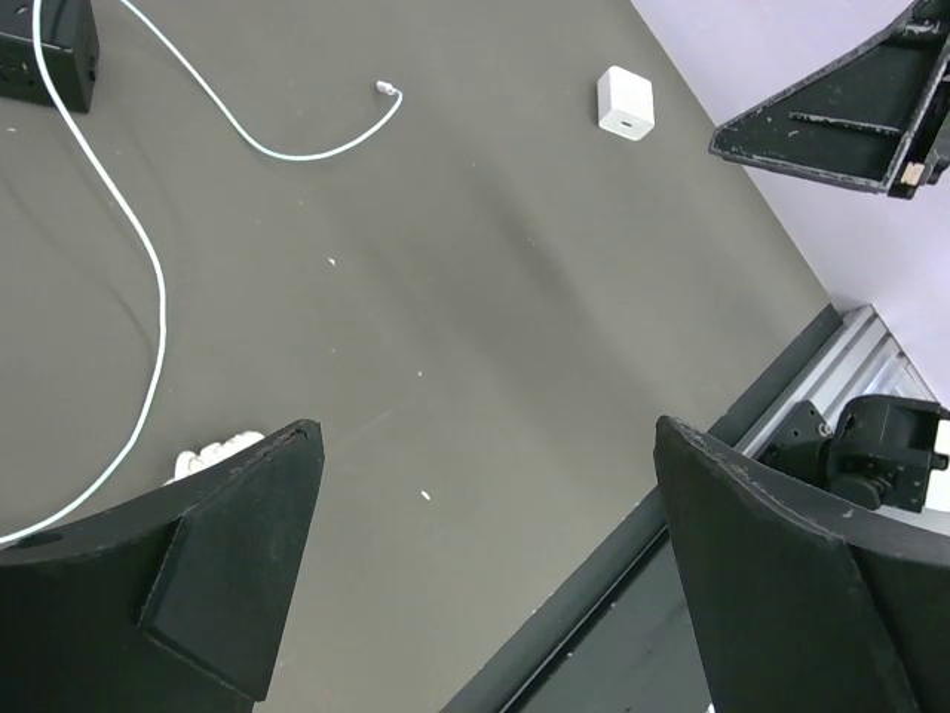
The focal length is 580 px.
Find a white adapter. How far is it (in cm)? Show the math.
Pixel: (625, 95)
Endpoints: (625, 70), (625, 137)
Size in the image = 137 - 70 = 67 px
Actual size: about 6.9 cm
Distance from the camera = focal length * actual size / size in the image = 580 * 6.9 / 67 = 59.7 cm
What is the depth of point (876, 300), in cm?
72.8
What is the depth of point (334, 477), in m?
0.393
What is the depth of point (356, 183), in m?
0.466
